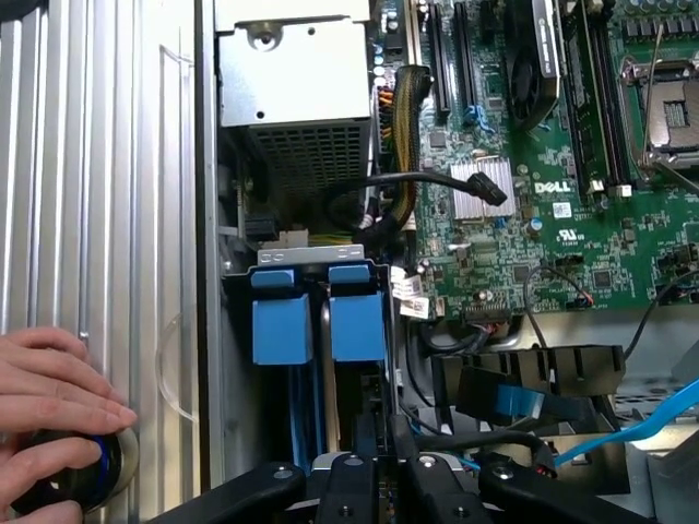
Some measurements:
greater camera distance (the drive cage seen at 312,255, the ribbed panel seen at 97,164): the ribbed panel
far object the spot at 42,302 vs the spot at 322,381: the spot at 42,302
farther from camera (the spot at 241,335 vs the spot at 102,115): the spot at 102,115
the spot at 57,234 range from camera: 352 millimeters
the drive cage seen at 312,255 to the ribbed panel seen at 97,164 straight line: 279 millimeters
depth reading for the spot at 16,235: 352 millimeters
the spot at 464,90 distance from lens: 331 millimeters
